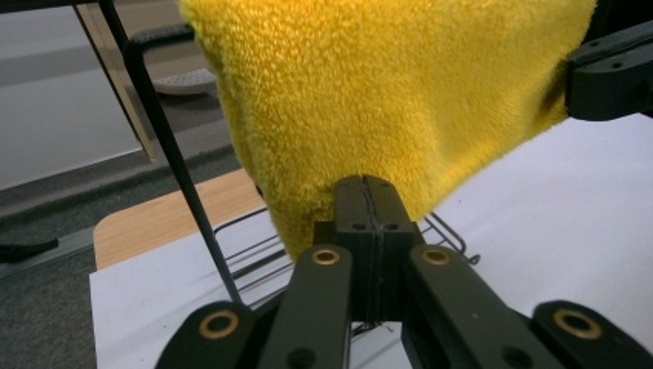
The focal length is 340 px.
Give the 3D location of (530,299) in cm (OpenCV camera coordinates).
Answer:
(19.2, 10.8, 31.3)

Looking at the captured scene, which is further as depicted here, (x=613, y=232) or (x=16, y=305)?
(x=16, y=305)

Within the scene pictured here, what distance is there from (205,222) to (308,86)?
0.201 feet

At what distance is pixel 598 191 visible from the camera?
1.371 feet

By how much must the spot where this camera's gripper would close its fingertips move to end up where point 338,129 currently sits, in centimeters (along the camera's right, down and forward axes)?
(-0.6, -2.7, 0.4)

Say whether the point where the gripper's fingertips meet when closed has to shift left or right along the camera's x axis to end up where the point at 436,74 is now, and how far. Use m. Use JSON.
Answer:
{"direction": "right", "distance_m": 0.031}

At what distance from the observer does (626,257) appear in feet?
1.14

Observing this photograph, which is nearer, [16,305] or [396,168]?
[396,168]

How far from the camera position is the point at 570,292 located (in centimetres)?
31.8

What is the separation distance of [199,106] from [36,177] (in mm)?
731

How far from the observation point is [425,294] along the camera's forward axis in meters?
0.06

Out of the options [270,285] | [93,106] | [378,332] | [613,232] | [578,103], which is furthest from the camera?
[93,106]

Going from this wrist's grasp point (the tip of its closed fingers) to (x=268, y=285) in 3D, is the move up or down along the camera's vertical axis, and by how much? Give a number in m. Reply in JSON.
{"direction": "down", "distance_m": 0.089}

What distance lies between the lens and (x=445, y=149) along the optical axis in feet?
0.46

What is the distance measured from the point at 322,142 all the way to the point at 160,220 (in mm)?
347

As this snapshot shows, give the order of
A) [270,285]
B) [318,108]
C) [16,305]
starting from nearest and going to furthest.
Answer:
[318,108] < [270,285] < [16,305]

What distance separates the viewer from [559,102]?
0.488 feet

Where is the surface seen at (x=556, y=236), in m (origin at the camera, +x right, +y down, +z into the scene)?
(0.254, 0.057, 0.366)

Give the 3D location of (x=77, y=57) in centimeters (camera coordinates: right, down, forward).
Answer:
(-77.6, -39.6, 103.1)

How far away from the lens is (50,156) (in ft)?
3.79

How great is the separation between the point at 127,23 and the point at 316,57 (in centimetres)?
126.7

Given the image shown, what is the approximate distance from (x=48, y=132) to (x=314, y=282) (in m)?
1.42

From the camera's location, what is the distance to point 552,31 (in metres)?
0.13

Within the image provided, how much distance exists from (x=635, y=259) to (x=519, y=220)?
0.11 m

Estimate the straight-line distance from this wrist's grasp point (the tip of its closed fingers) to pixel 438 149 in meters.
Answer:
0.05

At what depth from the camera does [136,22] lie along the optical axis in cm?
108.8

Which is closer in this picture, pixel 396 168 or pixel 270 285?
pixel 396 168
